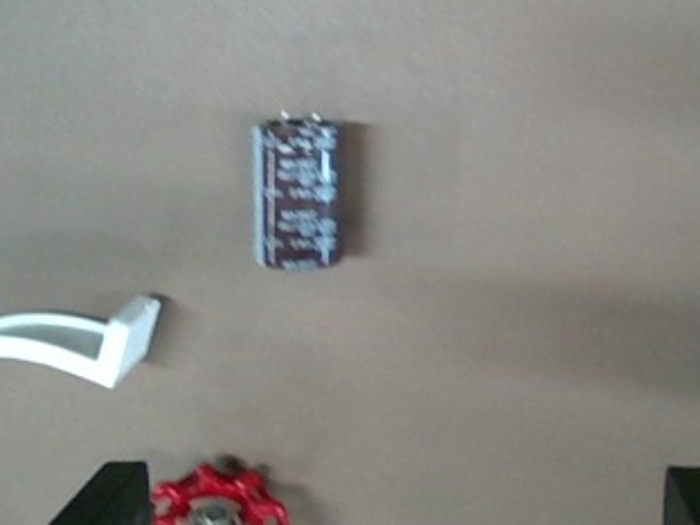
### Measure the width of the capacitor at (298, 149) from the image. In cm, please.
Approximately 2.6 cm.

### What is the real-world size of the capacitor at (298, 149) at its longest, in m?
Approximately 0.048 m.

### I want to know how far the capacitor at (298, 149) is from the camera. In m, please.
Approximately 0.272 m.

